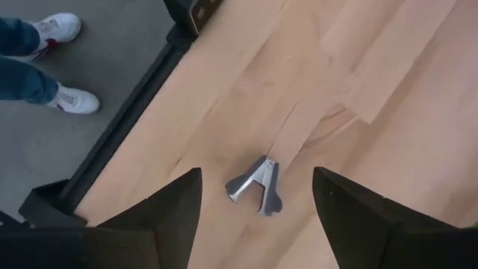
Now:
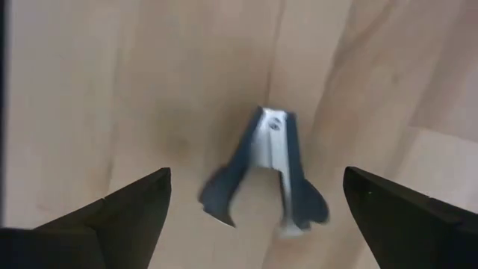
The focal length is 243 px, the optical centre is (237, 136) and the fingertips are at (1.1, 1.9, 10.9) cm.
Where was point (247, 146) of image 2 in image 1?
[254, 170]
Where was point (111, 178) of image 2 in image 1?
[177, 165]
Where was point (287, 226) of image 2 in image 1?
[260, 212]
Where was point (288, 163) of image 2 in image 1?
[269, 184]
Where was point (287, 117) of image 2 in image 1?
[275, 164]
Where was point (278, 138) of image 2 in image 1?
[268, 171]
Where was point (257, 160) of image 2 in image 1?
[256, 178]
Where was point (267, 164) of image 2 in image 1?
[260, 181]
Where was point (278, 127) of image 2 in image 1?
[270, 167]
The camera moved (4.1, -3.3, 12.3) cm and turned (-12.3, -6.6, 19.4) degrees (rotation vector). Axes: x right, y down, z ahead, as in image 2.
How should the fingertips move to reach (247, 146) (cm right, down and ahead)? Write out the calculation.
In image 1: (254, 170)
Lens distortion: small
With the camera's turn undone = (254, 170) rotated by (12.3, 6.6, -19.4) degrees = (284, 106)
Disparity in y = 106 - 146 = -40 px
Pixels from centre = 106 - 136 = -30 px
Depth = (focal length · move down - pixels from centre · move ahead) / disparity = (243 · (-3.3) - (-30) · 12.3) / (-40) = (-801.9 - (-369)) / (-40) = -432.9 / (-40) = 10.8 cm
Right of the camera = (x - centre x) · depth / focal length = (247 - 237) · 10.8 / 243 = 0.4 cm
Down from the camera = (y - centre y) · depth / focal length = (146 - 136) · 10.8 / 243 = 0.4 cm
Offset = (right, down, depth) - fingertips = (0.4, 0.4, 10.8) - (1.1, 1.9, 10.9) = (-0.7, -1.5, -0.1) cm
Between the fingers? maybe
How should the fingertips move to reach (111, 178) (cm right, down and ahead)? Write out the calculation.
In image 1: (177, 165)
Lens distortion: small
With the camera's turn undone = (177, 165) rotated by (12.3, 6.6, -19.4) degrees = (210, 127)
Disparity in x = 210 - 111 = 99 px
Pixels from centre = 210 - 237 = -27 px
Depth = (focal length · move right - pixels from centre · move ahead) / disparity = (243 · 4.1 - (-27) · 12.3) / 99 = (996.3 - (-332.1)) / 99 = 1328.4 / 99 = 13.4 cm
Right of the camera = (x - centre x) · depth / focal length = (111 - 237) · 13.4 / 243 = -6.9 cm
Down from the camera = (y - centre y) · depth / focal length = (178 - 136) · 13.4 / 243 = 2.3 cm
Offset = (right, down, depth) - fingertips = (-6.9, 2.3, 13.4) - (1.1, 1.9, 10.9) = (-8.0, 0.4, 2.5) cm
Between the fingers? no
